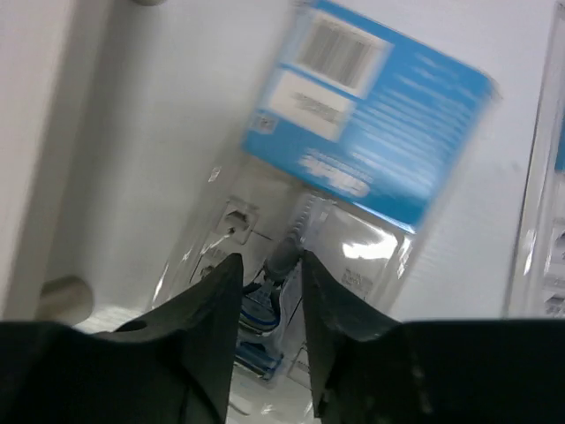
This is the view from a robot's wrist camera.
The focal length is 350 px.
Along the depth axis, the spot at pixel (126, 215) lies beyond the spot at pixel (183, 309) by 81mm.
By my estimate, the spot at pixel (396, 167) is 135mm from the camera.
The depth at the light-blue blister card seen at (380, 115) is 135mm.
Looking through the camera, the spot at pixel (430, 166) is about 134mm away.
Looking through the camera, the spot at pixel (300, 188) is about 160mm away.
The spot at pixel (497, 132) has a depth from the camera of 155mm.
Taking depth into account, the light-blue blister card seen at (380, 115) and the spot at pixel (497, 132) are 62mm apart.
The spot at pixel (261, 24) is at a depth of 158mm.
